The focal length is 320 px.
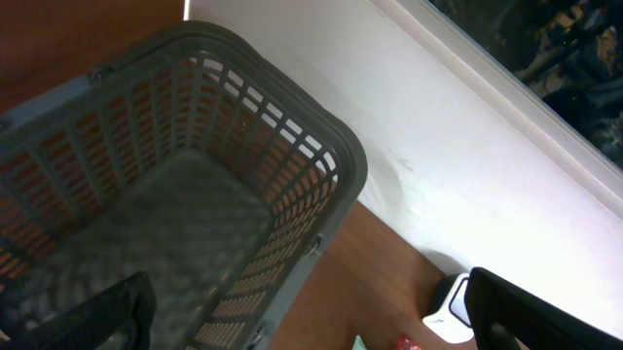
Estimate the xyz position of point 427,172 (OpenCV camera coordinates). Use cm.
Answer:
(21.2, -0.8, 58.2)

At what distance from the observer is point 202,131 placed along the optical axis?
1.746ft

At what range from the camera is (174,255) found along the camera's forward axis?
0.487m

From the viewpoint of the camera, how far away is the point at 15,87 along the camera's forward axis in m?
0.509

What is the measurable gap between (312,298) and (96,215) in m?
0.383

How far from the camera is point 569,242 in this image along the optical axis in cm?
51.9

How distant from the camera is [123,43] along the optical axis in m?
0.610

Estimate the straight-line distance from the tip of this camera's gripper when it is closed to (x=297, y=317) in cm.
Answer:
51.7

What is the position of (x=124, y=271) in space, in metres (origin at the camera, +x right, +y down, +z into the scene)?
(-0.272, 0.137, 0.452)

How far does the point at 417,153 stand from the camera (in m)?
0.567

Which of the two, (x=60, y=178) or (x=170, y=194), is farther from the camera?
(x=170, y=194)

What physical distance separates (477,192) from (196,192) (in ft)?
1.605

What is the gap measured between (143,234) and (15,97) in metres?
0.312

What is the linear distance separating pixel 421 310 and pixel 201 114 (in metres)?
0.584

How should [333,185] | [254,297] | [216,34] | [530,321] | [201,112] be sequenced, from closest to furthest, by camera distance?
[530,321] < [254,297] < [216,34] < [333,185] < [201,112]

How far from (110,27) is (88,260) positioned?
0.445m

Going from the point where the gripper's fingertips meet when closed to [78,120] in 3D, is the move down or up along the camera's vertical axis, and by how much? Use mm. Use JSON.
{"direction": "up", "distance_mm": 91}

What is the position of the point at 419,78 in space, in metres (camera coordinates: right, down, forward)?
(0.160, -0.149, 0.476)

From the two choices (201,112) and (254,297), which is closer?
(254,297)

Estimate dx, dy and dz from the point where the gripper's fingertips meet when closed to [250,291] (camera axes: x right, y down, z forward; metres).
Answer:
(-0.072, 0.102, 0.277)

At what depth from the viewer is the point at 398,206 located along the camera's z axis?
26.92 inches

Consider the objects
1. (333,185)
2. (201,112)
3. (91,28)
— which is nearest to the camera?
(333,185)

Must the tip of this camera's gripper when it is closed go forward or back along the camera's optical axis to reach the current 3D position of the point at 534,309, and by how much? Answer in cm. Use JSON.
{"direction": "back", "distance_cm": 2.4}

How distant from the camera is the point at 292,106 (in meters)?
0.402

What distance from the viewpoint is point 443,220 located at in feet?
2.094

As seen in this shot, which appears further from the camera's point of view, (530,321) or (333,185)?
(333,185)

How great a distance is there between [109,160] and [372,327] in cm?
53.1
